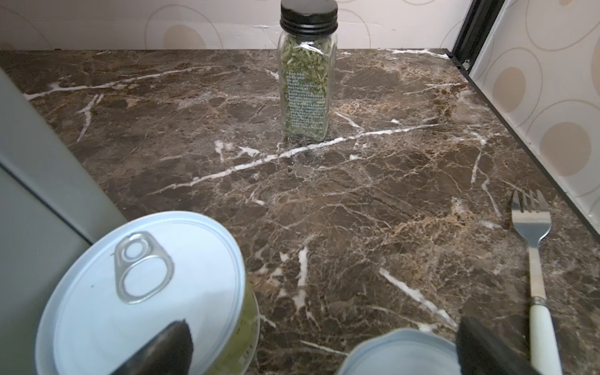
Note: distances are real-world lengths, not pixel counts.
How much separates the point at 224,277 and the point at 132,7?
1.317ft

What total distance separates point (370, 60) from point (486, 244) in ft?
0.858

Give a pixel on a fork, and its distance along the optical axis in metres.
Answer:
(536,274), 0.174 metres

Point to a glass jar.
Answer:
[307,76]

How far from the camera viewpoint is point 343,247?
19.5cm

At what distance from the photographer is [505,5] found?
1.129 ft

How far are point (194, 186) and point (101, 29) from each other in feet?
1.017

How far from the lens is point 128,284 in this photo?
0.122m

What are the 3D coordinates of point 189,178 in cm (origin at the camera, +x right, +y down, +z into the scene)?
(-9.0, -0.8, 23.5)

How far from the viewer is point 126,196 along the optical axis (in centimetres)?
22.5

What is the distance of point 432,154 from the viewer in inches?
9.81

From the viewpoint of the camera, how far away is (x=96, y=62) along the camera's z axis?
344 millimetres

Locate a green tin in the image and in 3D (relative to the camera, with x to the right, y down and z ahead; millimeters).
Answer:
(136, 303), at (-65, 44, 118)

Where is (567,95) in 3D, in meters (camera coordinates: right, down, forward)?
(0.299, -0.096, 0.274)

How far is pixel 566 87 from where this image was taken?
275mm

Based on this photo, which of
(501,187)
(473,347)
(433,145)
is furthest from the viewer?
(433,145)

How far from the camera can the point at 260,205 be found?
218mm

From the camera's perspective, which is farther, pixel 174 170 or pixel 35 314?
pixel 174 170

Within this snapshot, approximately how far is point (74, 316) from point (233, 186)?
0.425 feet

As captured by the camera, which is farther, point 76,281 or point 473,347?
point 76,281
